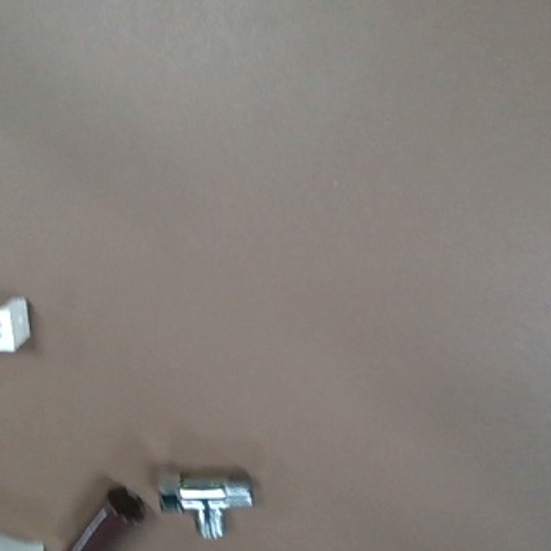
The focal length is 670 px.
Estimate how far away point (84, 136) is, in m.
0.385
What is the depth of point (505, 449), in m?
0.405
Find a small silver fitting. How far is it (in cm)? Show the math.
Position in the image: (203, 496)
Opposite edges: (205, 538), (207, 477)
Size in the image = √((207 - 205)² + (538 - 477)²) = 61 px
True size ≈ 4.0 cm
Depth = focal length × true size / size in the image = 670 × 4.0 / 61 = 43.9 cm
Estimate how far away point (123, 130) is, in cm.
38.1
